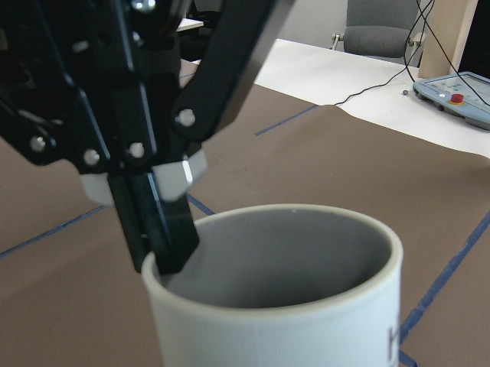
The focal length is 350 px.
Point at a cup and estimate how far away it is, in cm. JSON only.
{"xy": [285, 284], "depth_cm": 16.5}
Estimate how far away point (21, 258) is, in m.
0.446
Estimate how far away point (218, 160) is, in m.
0.619
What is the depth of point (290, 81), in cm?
120.8
